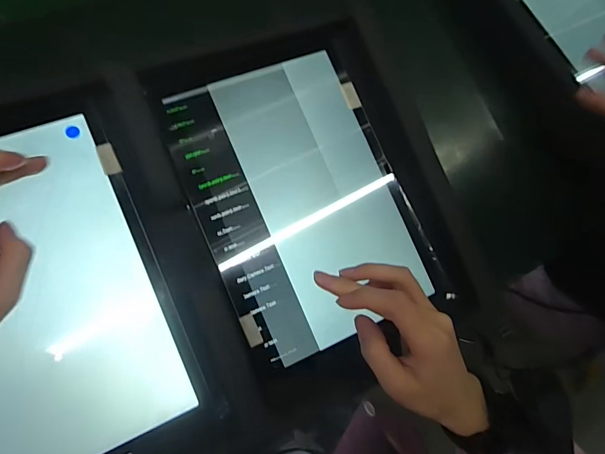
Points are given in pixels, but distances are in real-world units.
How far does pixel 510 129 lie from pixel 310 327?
0.362m

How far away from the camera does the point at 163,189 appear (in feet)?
0.997

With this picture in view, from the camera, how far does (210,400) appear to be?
0.286 metres

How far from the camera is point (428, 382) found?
250mm

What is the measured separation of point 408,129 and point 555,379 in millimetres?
215

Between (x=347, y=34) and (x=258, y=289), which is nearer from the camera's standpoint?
(x=258, y=289)

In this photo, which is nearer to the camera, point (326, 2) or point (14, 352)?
point (14, 352)

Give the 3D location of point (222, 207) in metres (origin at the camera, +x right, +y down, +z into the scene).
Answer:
(-0.063, -0.015, 0.313)

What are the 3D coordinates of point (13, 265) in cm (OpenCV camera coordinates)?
(-17.1, 2.3, 23.9)

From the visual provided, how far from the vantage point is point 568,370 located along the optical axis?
552 millimetres

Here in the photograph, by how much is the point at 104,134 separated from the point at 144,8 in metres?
0.131

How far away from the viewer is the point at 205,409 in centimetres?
28.5

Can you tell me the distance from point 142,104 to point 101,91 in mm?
30

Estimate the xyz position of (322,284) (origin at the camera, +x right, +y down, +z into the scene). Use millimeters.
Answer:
(14, 40, 269)

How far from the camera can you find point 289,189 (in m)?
0.326

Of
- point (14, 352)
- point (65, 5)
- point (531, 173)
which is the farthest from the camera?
point (531, 173)

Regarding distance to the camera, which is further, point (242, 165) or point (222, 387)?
point (242, 165)

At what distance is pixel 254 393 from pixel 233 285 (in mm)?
81

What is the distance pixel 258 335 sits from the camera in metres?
0.301

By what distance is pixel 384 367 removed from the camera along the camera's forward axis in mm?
256

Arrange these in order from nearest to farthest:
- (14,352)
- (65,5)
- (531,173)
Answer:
(14,352)
(65,5)
(531,173)

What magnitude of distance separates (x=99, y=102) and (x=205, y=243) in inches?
5.13

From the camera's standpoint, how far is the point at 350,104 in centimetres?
34.4
